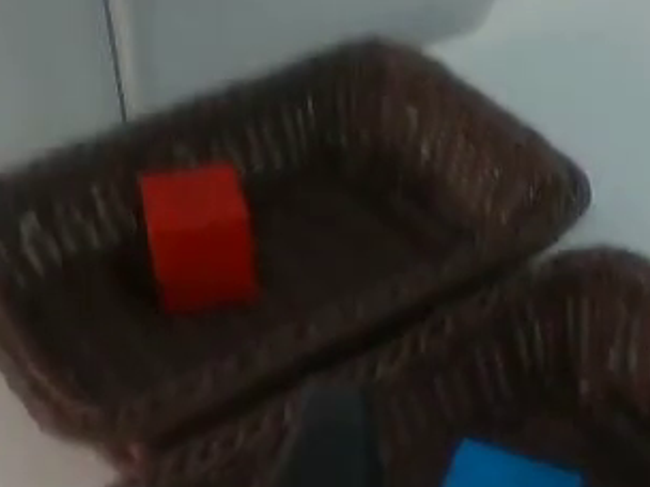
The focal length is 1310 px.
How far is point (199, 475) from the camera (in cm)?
52.4
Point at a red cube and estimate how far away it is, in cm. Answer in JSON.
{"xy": [193, 208], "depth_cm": 64.1}
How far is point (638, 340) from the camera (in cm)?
59.3
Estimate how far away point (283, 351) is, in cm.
55.9
